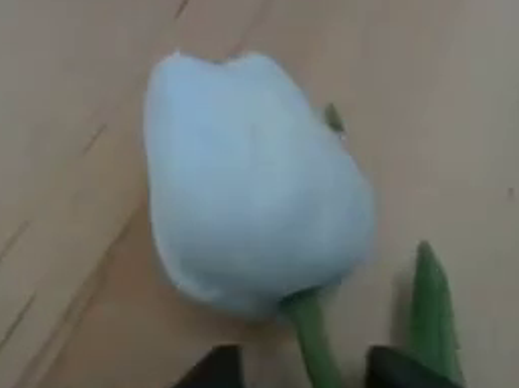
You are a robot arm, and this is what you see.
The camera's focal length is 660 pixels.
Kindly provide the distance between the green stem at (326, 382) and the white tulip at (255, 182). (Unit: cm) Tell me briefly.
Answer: Roughly 3.4 cm in a straight line.
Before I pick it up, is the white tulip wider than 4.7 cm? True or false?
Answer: false
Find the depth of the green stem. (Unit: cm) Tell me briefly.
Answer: Looks like 10.3 cm.
